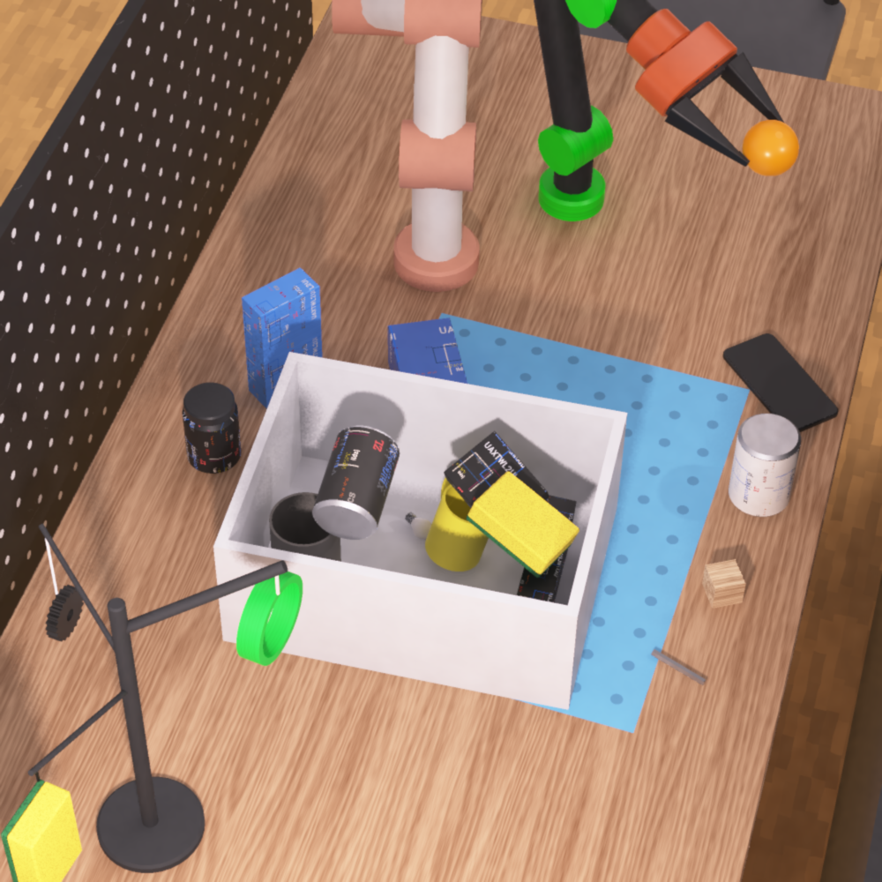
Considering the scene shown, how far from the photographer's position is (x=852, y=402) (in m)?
3.86

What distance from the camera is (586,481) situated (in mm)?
2653

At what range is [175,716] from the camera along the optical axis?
248.9 cm

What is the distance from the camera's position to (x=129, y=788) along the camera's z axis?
7.909 ft

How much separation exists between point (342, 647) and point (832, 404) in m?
0.72

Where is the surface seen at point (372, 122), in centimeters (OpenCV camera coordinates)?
(-9.6, -44.7, 316.0)

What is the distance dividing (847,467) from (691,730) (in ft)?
4.48

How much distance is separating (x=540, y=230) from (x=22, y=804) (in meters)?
1.26

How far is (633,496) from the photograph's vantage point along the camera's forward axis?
2.71 metres

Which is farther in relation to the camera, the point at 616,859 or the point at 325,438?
the point at 325,438

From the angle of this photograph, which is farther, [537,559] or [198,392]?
[198,392]

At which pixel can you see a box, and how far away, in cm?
[280, 329], 271.1 cm

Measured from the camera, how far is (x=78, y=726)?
2.48 metres

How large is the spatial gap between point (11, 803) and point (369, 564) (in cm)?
50.0

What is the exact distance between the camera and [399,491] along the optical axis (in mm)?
2705

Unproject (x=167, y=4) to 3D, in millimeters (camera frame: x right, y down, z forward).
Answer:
(-338, -539, 2781)

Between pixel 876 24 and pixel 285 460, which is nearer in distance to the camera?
pixel 285 460

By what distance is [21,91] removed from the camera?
4.38 metres
